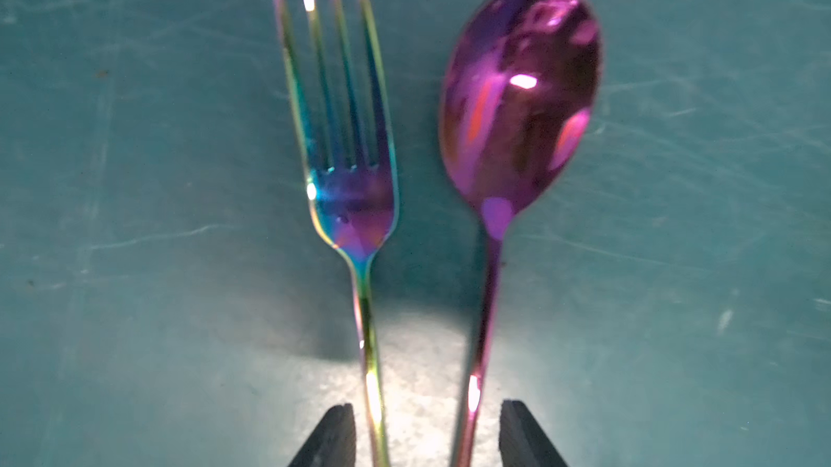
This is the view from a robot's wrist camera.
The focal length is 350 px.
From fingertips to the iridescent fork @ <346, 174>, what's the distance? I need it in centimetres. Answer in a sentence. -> The straight-line distance between the gripper tips and the iridescent fork @ <346, 174> is 5.9 cm.
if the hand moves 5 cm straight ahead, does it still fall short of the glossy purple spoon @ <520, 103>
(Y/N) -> N
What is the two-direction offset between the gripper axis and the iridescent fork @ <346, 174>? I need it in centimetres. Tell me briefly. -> The gripper should go 2.3 cm left and 4.8 cm up.
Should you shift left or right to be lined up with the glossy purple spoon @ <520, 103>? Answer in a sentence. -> With the gripper as reference, the glossy purple spoon @ <520, 103> sits to the right.
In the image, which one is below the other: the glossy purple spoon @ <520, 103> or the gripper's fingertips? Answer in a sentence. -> In the image, the gripper's fingertips are below the glossy purple spoon @ <520, 103>.
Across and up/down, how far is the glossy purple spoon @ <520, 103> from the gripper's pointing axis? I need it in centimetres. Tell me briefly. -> You'd move 2.2 cm right and 6.7 cm up.
